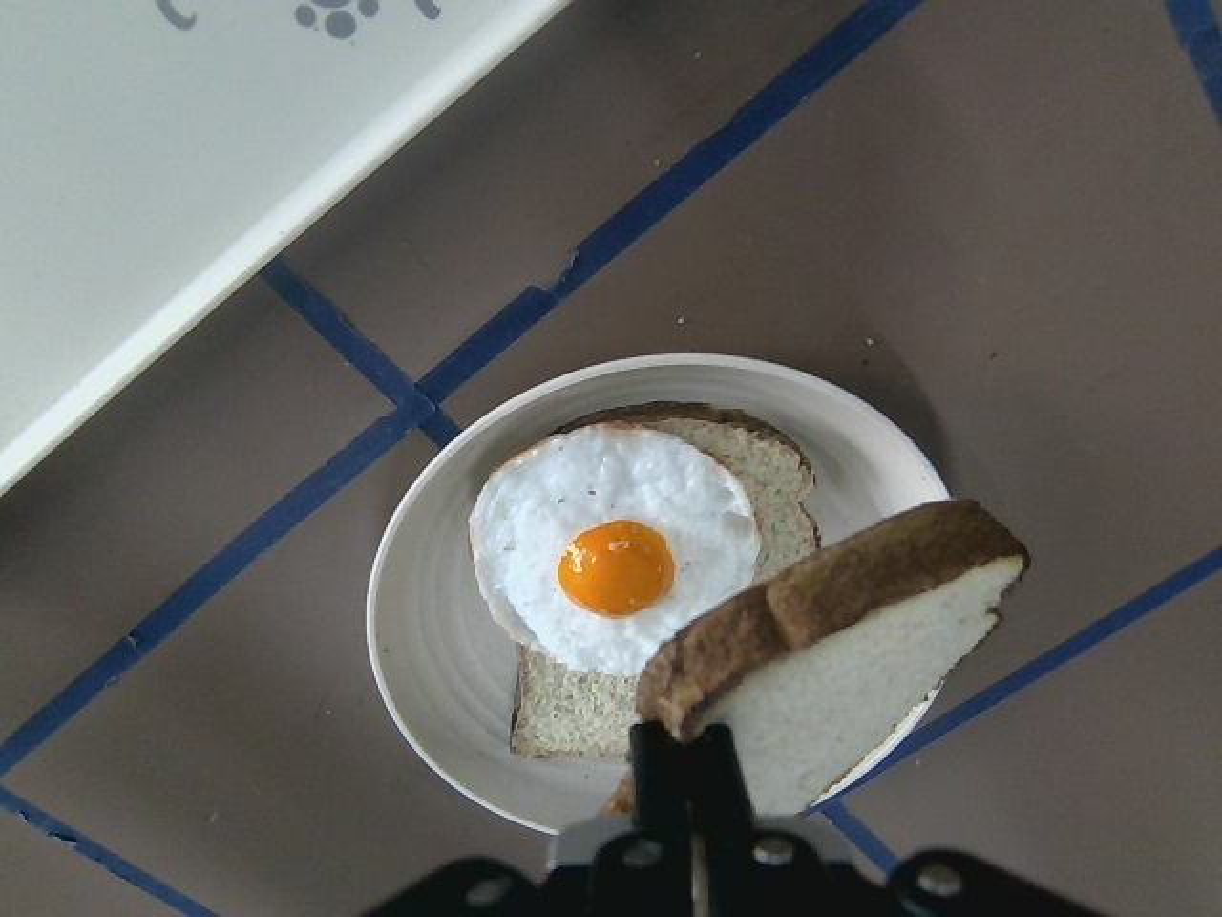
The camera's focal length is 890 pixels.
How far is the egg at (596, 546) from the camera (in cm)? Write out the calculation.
True size ≈ 8.8 cm
Endpoints: (501, 622), (711, 457)
Size in the image = sqrt((711 - 501)^2 + (622 - 457)^2) = 267 px
Depth = focal length * true size / size in the image = 890 * 8.8 / 267 = 29.3 cm
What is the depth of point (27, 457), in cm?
27.2
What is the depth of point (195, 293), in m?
0.257
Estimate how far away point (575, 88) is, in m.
0.243
